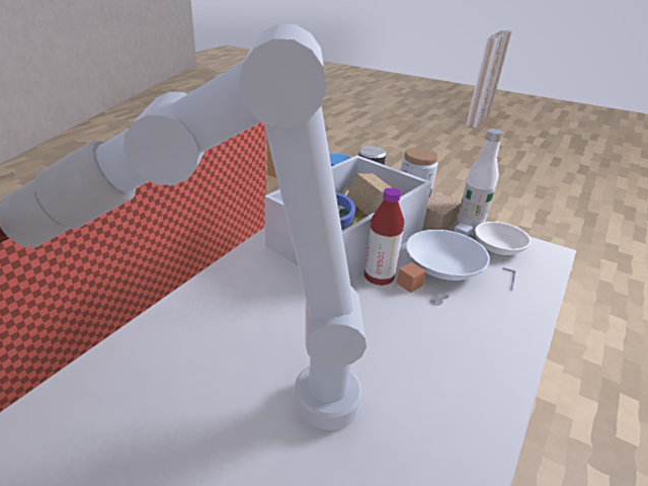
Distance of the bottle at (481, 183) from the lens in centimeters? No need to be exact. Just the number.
97
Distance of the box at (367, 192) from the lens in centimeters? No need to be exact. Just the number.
94
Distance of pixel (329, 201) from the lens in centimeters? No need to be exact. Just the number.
45
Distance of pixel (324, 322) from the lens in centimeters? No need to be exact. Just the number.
52
